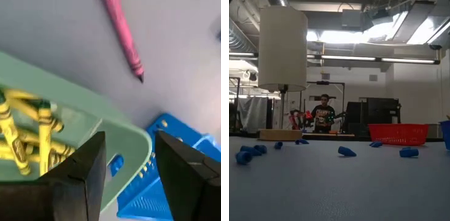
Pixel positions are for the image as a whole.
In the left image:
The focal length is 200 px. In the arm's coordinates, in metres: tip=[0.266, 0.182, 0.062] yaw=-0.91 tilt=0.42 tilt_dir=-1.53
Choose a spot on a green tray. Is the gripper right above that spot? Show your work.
Green tray: at (118, 131)
Going straight down, the gripper lands at: (95, 87)
Offset right in the picture ≈ 0.009 m
Offset up in the picture ≈ -0.027 m
Picture right, in the arm's axes = (cos(yaw), sin(yaw)) = (cos(-0.91), sin(-0.91)) = (0.614, -0.790)
Picture up, in the arm's axes = (-sin(yaw), cos(yaw)) = (0.790, 0.614)
Move = offset right * picture right + offset up * picture up = 0.009 * (0.614, -0.790) + (-0.027) * (0.790, 0.614) = (-0.016, -0.024) m
New position = tip + move = (0.266, 0.182) + (-0.016, -0.024) = (0.250, 0.158) m
Distance to move = sqrt((-0.016)^2 + (-0.024)^2) = 0.029 m
Lined up (within 0.02 m)? 0.029 >= 0.02, so no
